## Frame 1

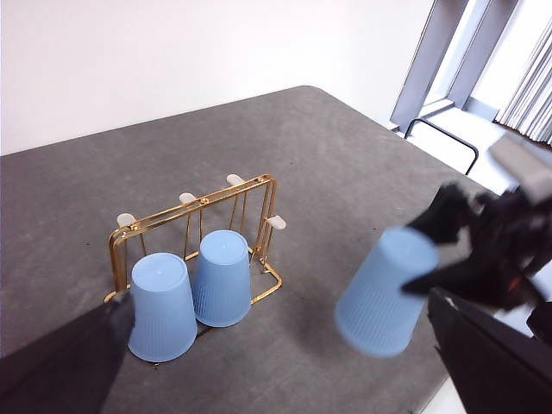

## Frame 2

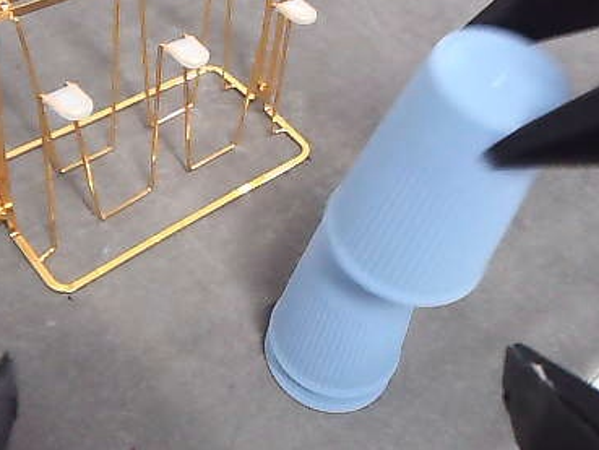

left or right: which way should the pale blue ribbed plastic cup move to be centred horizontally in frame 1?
Left.
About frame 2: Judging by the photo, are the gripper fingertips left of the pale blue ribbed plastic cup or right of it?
Left.
